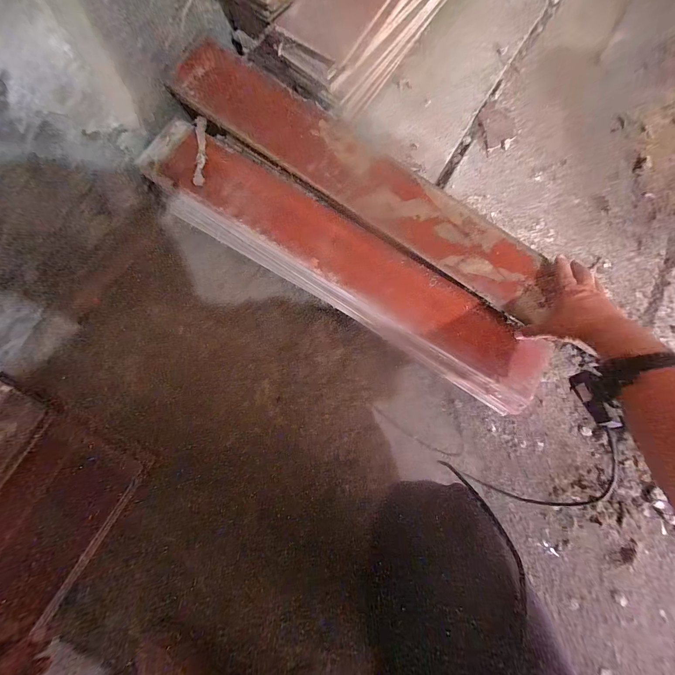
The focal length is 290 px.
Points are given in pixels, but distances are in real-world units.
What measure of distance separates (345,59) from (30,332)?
0.727 metres

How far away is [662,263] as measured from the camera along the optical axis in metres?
0.609

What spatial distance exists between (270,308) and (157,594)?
55.2 cm

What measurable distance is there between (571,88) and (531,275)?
55.1 cm

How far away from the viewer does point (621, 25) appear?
69.3 centimetres

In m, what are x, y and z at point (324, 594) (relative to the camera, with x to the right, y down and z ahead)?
(-0.024, 0.461, 0.514)

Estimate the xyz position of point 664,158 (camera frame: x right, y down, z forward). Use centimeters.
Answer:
(74.4, -40.8, 65.0)

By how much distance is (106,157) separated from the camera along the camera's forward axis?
481 millimetres

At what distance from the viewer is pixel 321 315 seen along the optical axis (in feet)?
2.027

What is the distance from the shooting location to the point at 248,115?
0.493 m

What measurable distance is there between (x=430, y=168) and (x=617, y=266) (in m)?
0.440

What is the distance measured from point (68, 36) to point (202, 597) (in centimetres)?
86.5

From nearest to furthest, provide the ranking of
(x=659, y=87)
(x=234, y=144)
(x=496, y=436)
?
(x=234, y=144) → (x=496, y=436) → (x=659, y=87)

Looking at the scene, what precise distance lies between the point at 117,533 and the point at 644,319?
1068 millimetres

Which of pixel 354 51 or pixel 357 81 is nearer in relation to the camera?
pixel 354 51

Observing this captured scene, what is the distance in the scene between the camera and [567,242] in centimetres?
59.9

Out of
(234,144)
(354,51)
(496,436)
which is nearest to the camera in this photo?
(354,51)

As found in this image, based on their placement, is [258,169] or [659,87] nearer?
[258,169]

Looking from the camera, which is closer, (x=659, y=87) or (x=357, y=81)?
(x=357, y=81)

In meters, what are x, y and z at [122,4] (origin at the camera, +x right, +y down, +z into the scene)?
(-0.292, -0.453, 0.389)

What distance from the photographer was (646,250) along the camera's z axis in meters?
0.611

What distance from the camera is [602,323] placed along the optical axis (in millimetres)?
381

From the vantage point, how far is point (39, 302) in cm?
51.1
